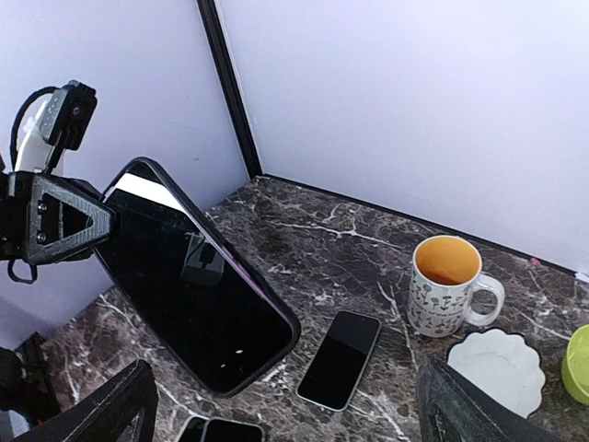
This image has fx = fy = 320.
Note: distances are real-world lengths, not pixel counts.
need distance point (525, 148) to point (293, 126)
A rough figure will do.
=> 50 cm
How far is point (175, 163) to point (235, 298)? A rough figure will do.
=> 63 cm
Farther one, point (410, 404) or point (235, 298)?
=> point (410, 404)
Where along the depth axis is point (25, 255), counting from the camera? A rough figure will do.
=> 18 cm
